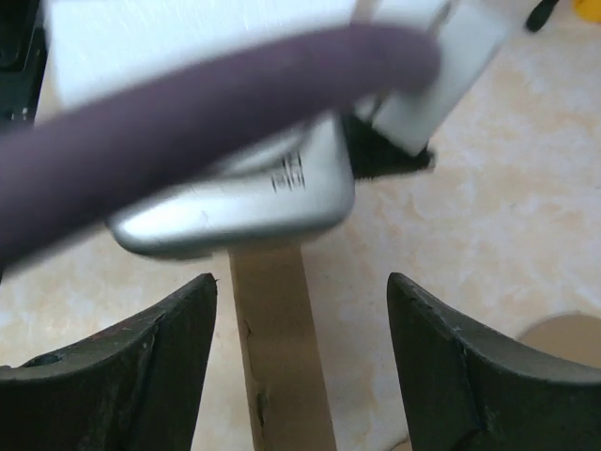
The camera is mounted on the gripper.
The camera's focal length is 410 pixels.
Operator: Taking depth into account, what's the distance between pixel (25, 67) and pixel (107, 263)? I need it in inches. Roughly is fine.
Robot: 7 inches.
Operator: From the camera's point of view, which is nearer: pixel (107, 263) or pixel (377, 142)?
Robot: Pixel (377, 142).
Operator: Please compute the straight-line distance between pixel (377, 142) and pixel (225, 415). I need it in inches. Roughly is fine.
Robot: 10 inches.
